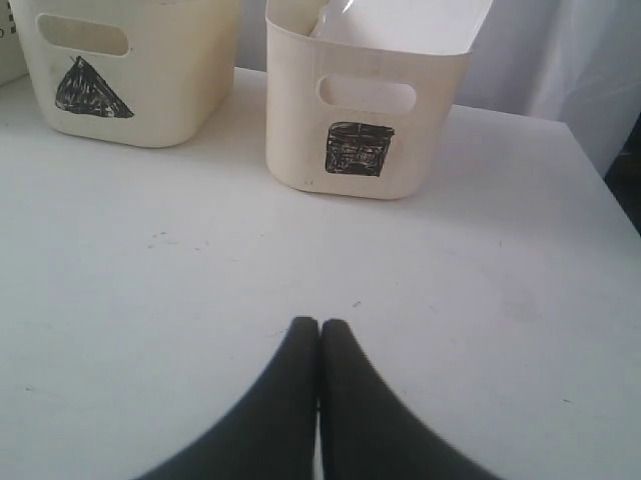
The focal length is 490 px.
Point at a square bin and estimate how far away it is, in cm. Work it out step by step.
Pixel: (361, 130)
Edges: (267, 99), (453, 99)
Span in pixels = 453 - 267 = 186 px
True span ≈ 16.2 cm
Distance = focal length · true span / span in pixels = 490 · 16.2 / 186 = 42.7 cm
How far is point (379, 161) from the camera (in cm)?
43.6
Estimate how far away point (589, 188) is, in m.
0.570
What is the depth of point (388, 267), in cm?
41.6
